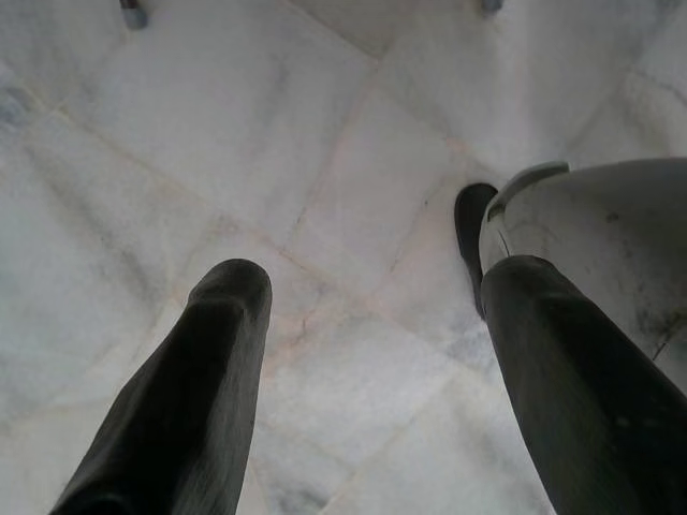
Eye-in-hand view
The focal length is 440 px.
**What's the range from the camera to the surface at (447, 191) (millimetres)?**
578 mm

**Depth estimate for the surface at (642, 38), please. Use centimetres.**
54 cm

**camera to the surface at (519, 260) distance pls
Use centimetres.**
10 cm

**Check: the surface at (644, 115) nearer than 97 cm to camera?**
Yes

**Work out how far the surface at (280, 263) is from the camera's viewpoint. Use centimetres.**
60 cm

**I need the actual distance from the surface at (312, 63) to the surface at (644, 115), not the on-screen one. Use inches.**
17 in

